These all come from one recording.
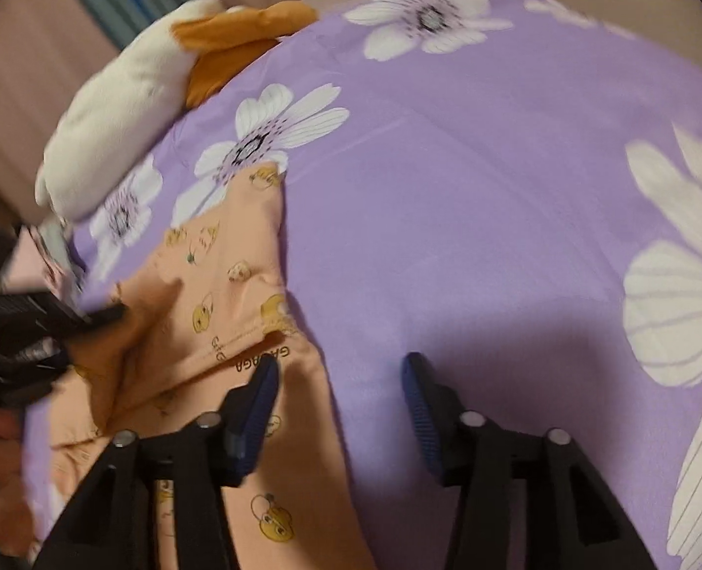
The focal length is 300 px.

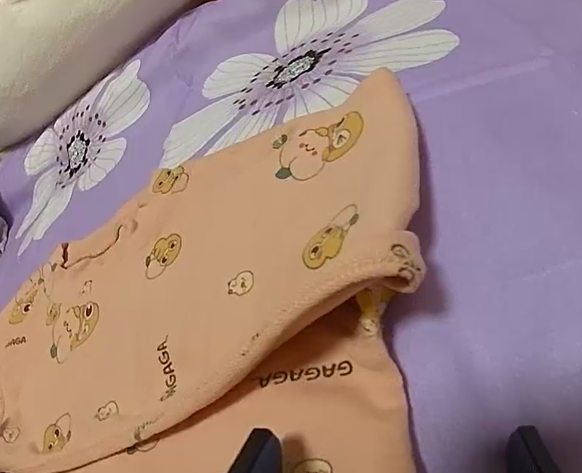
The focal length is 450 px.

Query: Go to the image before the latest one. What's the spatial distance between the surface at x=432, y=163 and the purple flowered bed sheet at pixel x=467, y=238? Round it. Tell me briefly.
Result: Around 6 centimetres.
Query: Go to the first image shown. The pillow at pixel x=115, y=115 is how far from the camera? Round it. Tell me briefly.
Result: Close to 29 centimetres.
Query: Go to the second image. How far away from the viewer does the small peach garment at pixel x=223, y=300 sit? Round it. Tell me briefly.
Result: 17 centimetres.
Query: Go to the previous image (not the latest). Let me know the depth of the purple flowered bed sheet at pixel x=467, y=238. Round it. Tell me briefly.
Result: The purple flowered bed sheet at pixel x=467, y=238 sits about 13 centimetres away.
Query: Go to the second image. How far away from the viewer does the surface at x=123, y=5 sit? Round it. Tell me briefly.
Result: Looks like 40 centimetres.
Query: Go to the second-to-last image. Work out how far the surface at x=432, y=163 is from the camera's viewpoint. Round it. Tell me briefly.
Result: 16 centimetres, roughly.
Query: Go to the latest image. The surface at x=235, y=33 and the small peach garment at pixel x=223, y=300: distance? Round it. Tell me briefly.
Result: Estimated: 31 centimetres.
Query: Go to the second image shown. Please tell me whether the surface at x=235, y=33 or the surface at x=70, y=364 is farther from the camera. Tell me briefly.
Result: Farther: the surface at x=235, y=33
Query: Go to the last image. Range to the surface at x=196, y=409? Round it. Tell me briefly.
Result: About 14 centimetres.
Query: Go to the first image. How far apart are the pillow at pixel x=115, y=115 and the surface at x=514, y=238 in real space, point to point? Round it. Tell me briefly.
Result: 51 centimetres or so.
